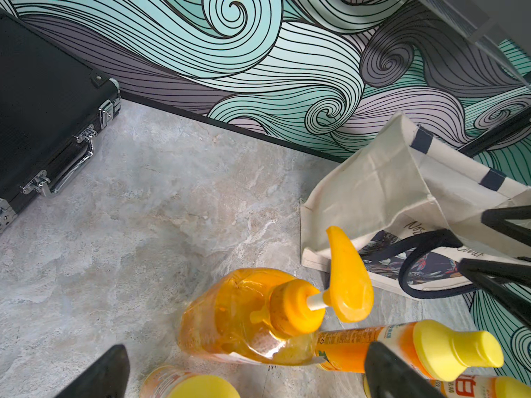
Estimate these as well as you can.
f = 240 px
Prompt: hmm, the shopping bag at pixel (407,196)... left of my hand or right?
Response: Should be right.

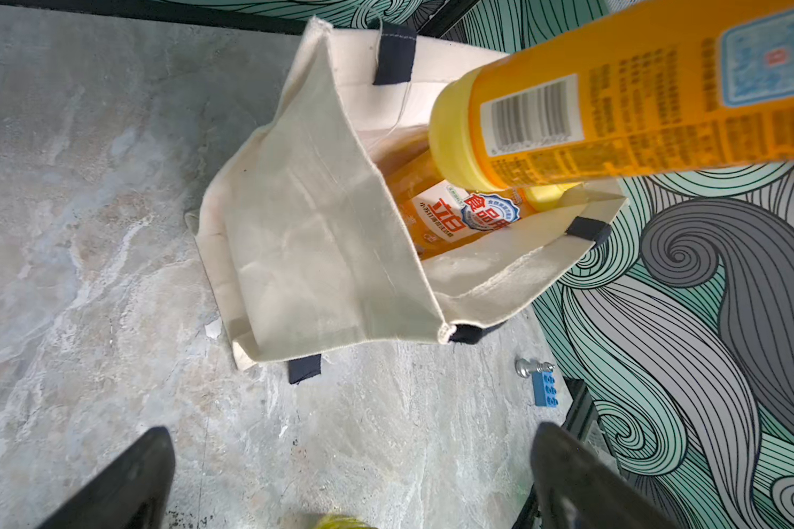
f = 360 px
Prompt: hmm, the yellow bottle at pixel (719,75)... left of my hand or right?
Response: Should be right.

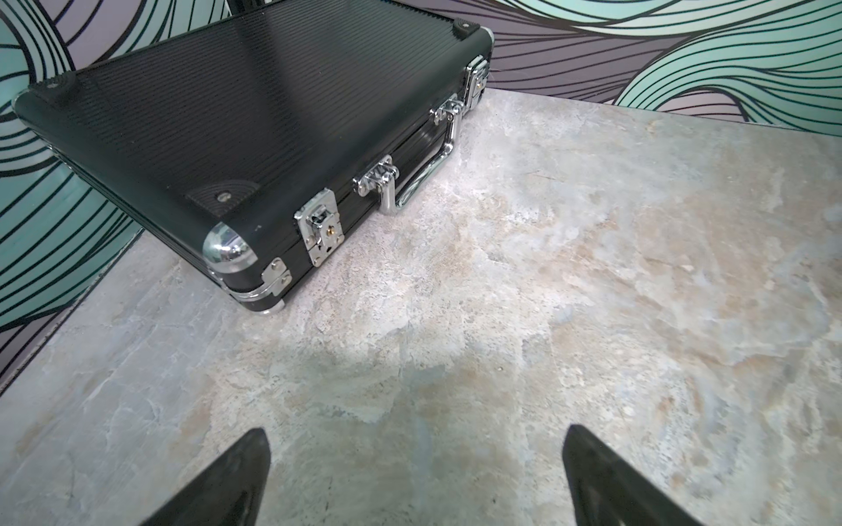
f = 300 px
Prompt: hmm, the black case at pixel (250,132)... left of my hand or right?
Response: Should be left.

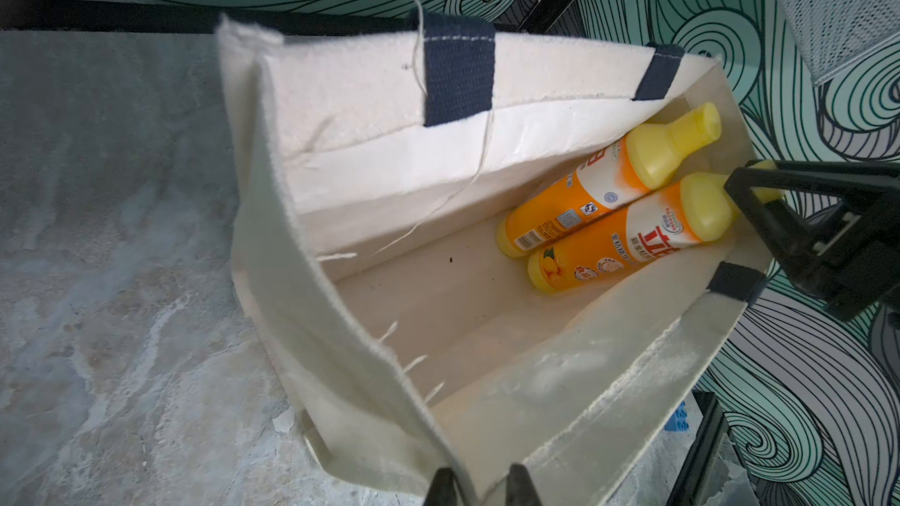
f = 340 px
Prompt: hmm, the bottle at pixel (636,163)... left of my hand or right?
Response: Should be right.

